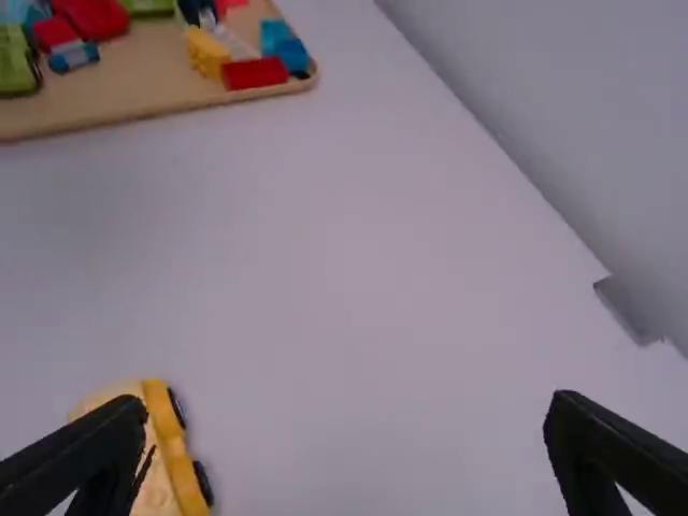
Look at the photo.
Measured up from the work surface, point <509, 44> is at 7.3 cm.
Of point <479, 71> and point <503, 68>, point <479, 71> is lower.
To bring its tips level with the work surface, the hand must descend 19.6 cm.
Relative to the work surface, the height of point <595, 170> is 4.2 cm.
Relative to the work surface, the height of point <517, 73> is 5.7 cm.
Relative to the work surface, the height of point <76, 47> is 2.0 cm.
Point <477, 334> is 0.0 cm above the work surface.
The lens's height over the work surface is 29.3 cm.
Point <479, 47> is 4.9 cm above the work surface.
